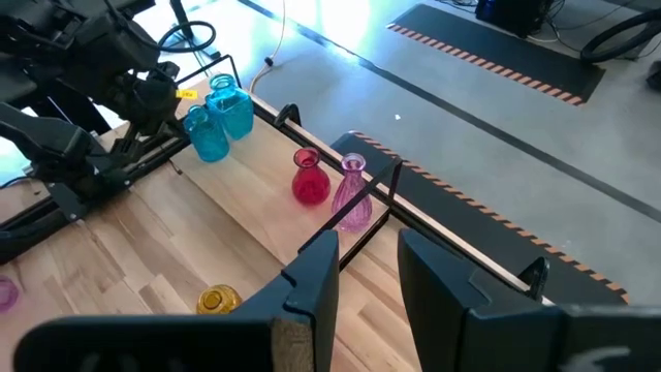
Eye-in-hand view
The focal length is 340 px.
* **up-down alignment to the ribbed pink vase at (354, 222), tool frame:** 20 cm down
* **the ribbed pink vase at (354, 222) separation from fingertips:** 45 cm
